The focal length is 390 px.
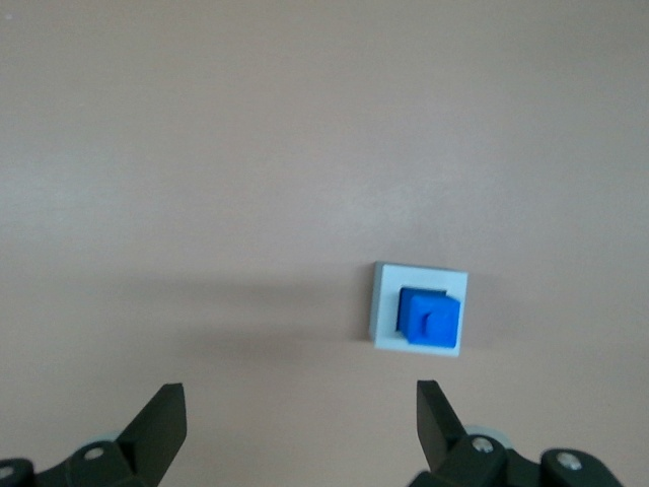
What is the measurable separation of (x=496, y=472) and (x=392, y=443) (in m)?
0.466

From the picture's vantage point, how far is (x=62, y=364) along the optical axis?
1.648 feet

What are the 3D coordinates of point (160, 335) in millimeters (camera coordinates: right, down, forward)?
(-217, 117, 501)

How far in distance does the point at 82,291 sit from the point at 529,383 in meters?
0.587

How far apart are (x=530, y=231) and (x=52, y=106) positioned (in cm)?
63.2

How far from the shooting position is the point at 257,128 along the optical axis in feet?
1.621

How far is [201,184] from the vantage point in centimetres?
49.6

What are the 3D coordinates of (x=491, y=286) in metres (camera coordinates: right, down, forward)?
(0.206, 0.054, 0.495)

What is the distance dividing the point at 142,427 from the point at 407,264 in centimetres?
41.5

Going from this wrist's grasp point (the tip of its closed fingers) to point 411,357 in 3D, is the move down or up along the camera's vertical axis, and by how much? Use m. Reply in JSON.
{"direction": "down", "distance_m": 0.092}

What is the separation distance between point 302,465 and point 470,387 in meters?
0.238

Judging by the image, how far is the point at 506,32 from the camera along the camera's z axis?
488 mm

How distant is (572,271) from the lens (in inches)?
19.43

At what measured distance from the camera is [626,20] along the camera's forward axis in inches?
19.15

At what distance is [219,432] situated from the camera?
19.75 inches

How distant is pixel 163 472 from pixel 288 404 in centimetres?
40.2

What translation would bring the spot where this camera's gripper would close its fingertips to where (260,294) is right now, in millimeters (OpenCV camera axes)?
(-78, 11, 344)

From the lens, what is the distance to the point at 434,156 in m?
0.493

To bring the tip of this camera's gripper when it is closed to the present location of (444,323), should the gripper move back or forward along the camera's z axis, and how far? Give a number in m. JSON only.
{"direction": "forward", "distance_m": 0.203}

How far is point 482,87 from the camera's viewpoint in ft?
1.606

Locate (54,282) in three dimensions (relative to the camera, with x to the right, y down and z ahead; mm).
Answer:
(-356, 50, 501)

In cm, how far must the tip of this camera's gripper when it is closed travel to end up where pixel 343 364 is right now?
36.0
